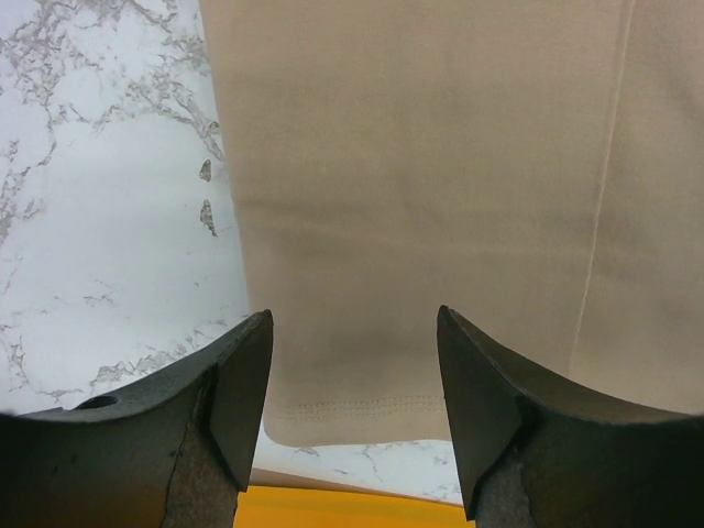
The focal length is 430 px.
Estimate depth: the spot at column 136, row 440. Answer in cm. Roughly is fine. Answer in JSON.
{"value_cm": 6}
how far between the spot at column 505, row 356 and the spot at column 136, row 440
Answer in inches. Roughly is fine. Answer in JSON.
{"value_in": 3}
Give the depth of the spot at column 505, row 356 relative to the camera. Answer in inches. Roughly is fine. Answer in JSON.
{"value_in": 4}
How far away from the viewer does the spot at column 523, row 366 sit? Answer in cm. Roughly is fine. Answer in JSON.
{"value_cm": 9}
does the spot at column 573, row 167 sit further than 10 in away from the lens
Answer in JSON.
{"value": false}
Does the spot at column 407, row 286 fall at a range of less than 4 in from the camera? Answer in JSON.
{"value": false}
